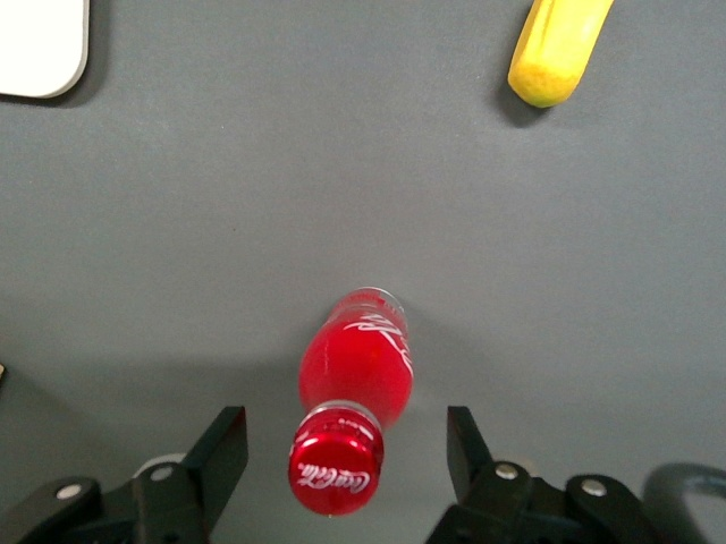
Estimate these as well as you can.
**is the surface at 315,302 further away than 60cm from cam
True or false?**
false

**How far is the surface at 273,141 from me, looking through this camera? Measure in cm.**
29.3cm

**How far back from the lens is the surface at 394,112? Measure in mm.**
289mm

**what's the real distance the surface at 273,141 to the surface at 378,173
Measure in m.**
0.073m

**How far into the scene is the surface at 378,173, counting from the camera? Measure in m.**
0.293m

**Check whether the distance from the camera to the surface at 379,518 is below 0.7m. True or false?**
true

